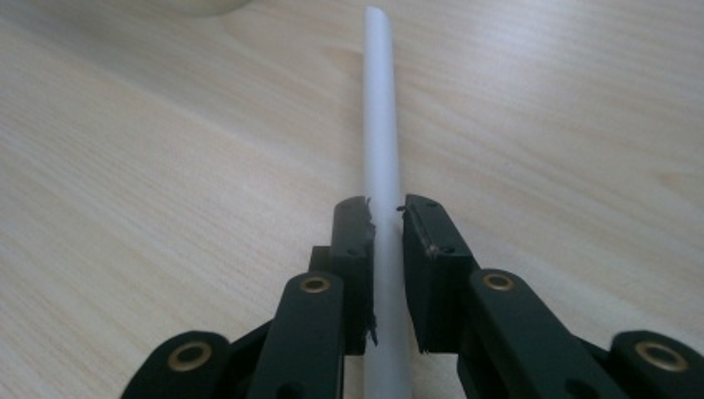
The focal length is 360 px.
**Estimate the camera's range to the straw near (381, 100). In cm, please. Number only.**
13.2

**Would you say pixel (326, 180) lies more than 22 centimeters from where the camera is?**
no

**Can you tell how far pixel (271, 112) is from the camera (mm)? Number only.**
156

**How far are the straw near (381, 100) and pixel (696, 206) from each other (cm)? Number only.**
11.6

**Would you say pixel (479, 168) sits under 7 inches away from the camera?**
yes

